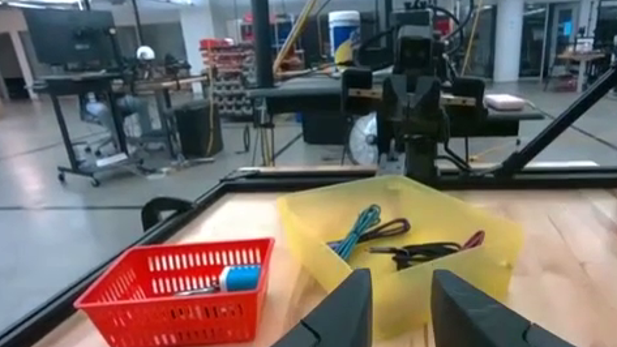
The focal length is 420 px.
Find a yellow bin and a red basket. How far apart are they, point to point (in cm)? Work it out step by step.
Yellow bin: pixel (321, 210), depth ≈ 54.9 cm
Red basket: pixel (144, 320), depth ≈ 37.2 cm
Offset in the image plane ≈ 17.1 cm
Depth offset = 54.9 − 37.2 = 17.7 cm
Total distance = √(offset in the image plane² + depth offset²) = √(17.1² + 17.7²) = 24.6 cm
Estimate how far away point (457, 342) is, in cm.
8.5
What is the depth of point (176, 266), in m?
0.475
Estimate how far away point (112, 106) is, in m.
3.414
